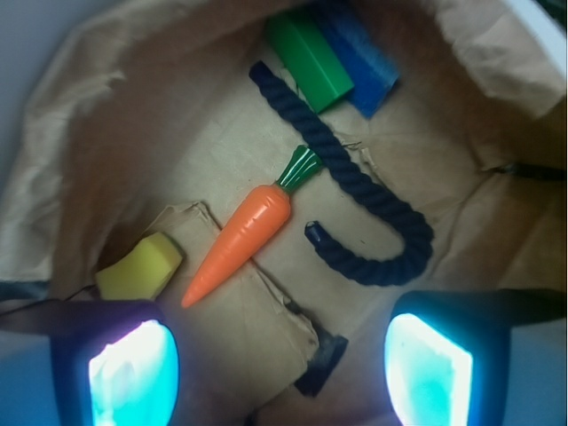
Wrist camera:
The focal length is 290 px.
the point at (154, 98) camera depth	16.6 centimetres
the point at (338, 153) depth (from camera)	17.8 centimetres
foreground pick, the point at (452, 124) vs the point at (79, 178)	the point at (79, 178)
the point at (81, 243) depth	17.2 centimetres
